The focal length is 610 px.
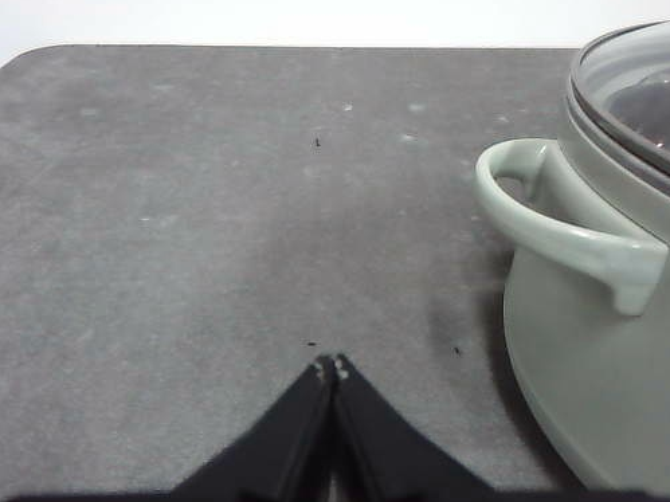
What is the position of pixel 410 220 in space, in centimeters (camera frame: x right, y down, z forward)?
(5.0, -2.0, 40.7)

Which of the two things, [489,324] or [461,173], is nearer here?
[489,324]

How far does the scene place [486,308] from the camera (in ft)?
1.089

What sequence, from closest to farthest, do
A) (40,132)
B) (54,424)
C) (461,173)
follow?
1. (54,424)
2. (461,173)
3. (40,132)

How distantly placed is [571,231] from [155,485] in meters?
0.182

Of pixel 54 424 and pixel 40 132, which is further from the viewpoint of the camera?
pixel 40 132

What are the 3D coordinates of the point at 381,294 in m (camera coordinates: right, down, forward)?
(0.026, 0.025, 0.341)

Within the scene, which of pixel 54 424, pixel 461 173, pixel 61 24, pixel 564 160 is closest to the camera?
pixel 564 160

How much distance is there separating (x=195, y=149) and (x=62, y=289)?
19.0 centimetres

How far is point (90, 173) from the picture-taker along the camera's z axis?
457 mm

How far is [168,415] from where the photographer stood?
0.269 m

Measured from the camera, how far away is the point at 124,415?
26.9cm

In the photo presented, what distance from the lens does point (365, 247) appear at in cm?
38.0

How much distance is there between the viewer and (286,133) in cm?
52.4

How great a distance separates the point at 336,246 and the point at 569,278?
19.3 cm

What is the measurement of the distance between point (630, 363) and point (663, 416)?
17mm

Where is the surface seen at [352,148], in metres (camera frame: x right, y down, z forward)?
(0.014, -0.085, 0.502)

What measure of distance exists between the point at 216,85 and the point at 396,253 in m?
0.344

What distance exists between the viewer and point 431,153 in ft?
1.620

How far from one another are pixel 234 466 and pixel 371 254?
0.963 feet

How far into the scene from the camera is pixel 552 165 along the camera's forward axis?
21.1cm

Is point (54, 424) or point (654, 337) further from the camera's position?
point (54, 424)

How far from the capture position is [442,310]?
1.085 feet
